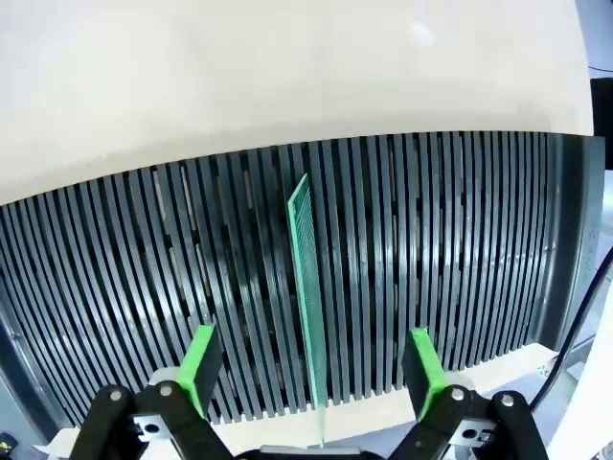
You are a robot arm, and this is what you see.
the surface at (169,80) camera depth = 16.8 cm
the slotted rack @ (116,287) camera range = 17.6 cm
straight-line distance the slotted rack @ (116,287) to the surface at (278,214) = 10.4 cm
